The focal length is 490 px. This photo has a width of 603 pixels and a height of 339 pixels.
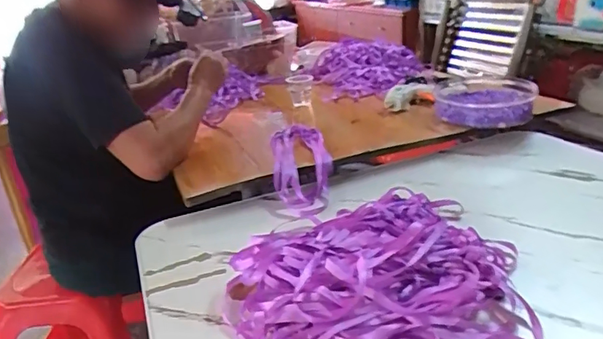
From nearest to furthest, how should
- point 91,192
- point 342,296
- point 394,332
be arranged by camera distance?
point 394,332 → point 342,296 → point 91,192

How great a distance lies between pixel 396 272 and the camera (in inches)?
22.51

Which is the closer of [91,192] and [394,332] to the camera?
[394,332]

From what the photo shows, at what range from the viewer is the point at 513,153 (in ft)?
3.05

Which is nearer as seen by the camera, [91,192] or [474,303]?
[474,303]

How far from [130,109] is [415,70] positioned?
894 mm

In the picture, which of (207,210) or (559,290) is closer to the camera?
(559,290)

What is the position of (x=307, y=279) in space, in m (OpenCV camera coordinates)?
(0.007, 0.123, 0.544)

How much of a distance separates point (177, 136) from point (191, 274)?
1.179 feet

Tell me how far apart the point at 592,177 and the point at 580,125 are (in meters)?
1.54

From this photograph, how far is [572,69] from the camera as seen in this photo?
2.21 meters

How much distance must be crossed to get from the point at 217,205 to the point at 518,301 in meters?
0.51

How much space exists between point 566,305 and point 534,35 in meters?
1.76

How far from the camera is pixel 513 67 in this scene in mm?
2307

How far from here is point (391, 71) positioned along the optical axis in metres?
1.43

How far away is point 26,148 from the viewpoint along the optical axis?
39.95 inches

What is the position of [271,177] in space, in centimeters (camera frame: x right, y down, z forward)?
(-5.3, 1.4, 84.6)

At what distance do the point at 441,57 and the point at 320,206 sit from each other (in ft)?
7.38

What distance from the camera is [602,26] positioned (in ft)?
5.78

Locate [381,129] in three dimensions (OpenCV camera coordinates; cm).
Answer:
(18.6, -9.2, 112.8)

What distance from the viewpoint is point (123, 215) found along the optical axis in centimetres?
93.0

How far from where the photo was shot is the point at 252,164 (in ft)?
2.94

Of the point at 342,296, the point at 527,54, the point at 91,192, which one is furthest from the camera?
the point at 527,54
